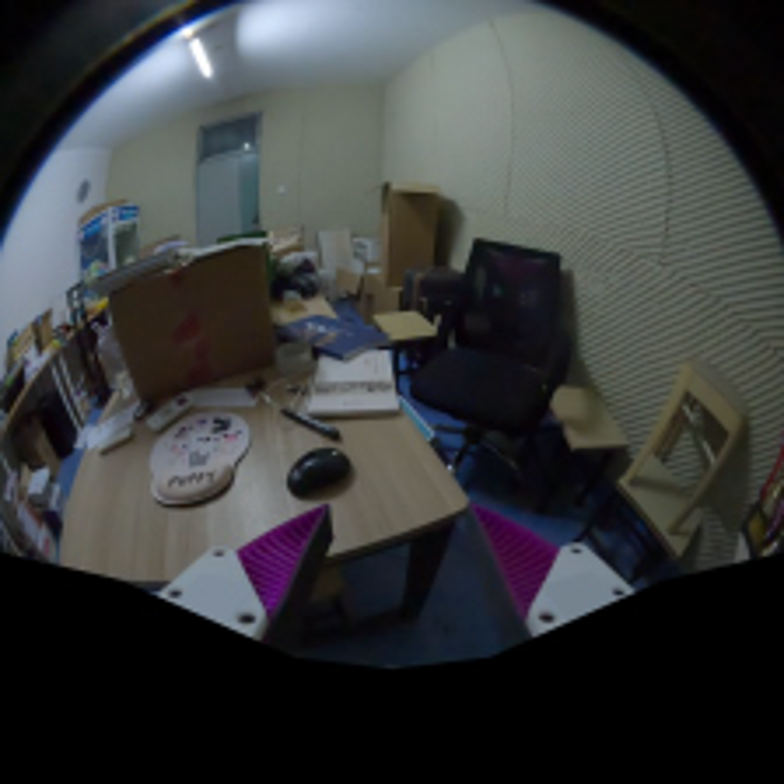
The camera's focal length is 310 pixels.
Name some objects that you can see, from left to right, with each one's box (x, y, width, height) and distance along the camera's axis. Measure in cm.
cardboard box: [108, 245, 165, 154], 60.9 cm
white mouse pad: [150, 413, 98, 91], 47.4 cm
black computer mouse: [287, 448, 63, 49], 43.8 cm
white book: [308, 350, 91, 66], 65.7 cm
cardboard box: [336, 266, 28, 32], 290.7 cm
cardboard box: [360, 270, 42, 52], 257.0 cm
wooden stool: [374, 312, 64, 70], 169.2 cm
cardboard box: [382, 182, 59, 105], 198.1 cm
black office chair: [410, 238, 160, 234], 141.5 cm

